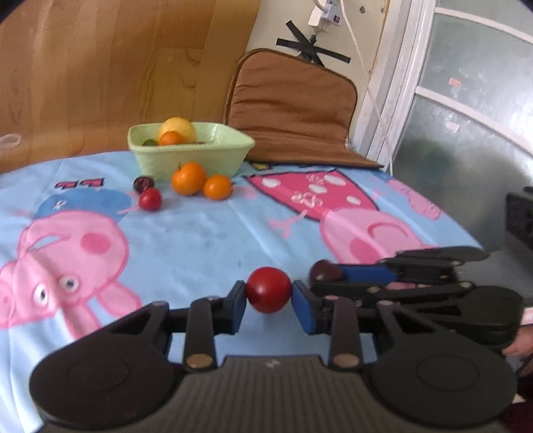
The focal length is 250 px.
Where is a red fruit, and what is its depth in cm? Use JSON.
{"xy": [267, 284], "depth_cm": 14.5}
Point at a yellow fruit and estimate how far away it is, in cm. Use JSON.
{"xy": [180, 125], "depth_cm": 34.0}
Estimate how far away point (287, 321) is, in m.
0.17
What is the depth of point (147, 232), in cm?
21.3
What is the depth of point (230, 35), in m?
0.37
